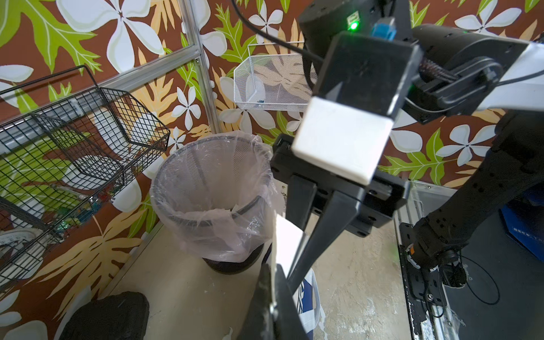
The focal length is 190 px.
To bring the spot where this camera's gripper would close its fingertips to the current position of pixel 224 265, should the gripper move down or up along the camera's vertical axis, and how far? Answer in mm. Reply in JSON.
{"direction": "down", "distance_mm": 185}

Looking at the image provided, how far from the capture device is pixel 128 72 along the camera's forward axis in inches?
18.03

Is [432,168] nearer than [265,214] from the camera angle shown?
No

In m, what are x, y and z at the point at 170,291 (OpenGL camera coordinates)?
(-0.254, -0.290, -0.480)

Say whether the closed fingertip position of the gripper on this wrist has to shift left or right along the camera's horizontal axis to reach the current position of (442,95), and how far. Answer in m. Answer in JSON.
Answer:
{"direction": "right", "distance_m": 0.137}

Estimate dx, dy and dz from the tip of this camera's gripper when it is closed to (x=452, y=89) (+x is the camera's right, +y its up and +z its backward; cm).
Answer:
(14.4, 10.9, -5.6)

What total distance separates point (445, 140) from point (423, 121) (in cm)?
57.8

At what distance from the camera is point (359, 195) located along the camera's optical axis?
12.6 cm

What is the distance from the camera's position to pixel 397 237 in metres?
0.568

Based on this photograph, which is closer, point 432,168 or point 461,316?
point 461,316

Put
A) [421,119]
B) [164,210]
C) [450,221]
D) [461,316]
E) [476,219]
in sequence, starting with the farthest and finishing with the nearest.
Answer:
[461,316]
[450,221]
[476,219]
[164,210]
[421,119]

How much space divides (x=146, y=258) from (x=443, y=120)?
93.3cm

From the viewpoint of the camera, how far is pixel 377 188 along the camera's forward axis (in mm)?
134

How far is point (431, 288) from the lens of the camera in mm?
462

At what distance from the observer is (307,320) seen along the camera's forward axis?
12.17 inches

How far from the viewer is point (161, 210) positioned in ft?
1.067

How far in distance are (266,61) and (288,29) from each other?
10.9 centimetres

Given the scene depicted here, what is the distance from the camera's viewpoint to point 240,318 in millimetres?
438

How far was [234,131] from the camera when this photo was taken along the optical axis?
18.49 inches

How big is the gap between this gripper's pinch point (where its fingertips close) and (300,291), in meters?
0.258

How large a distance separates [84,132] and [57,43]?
153mm

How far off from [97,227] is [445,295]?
859 millimetres

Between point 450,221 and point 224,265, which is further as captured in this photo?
point 224,265

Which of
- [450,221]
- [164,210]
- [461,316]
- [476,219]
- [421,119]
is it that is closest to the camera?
[421,119]

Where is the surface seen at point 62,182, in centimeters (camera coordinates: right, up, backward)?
(-42.3, -2.8, -38.6)

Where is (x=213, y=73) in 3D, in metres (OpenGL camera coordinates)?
(-0.213, 0.332, -0.713)
